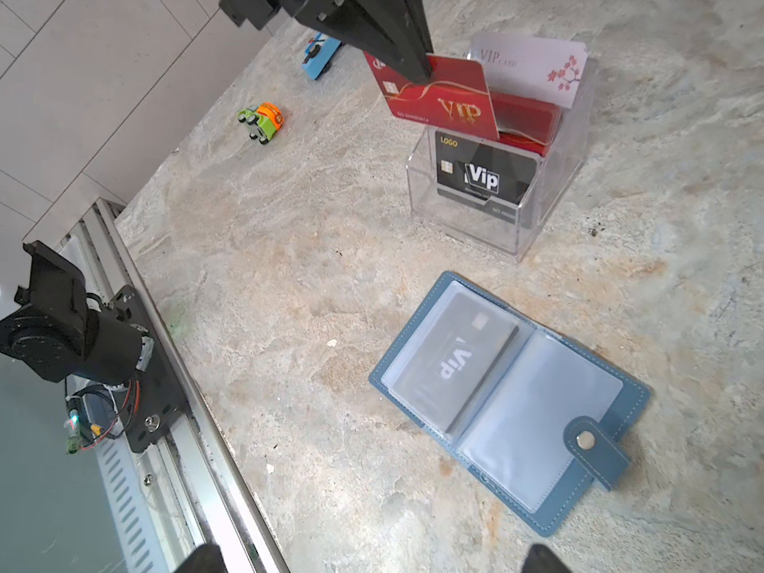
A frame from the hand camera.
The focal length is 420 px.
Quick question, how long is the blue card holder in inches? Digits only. 6.6
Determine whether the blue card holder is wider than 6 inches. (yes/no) no
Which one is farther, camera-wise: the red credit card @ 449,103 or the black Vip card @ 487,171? black Vip card
